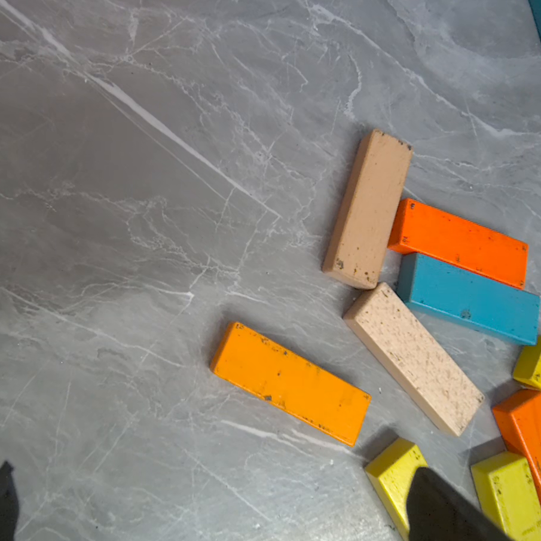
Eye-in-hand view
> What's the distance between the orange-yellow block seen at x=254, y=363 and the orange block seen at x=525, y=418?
About 170mm
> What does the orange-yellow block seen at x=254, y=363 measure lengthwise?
About 87mm
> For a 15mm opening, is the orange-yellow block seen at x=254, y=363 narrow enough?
No
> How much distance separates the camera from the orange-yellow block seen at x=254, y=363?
About 209mm
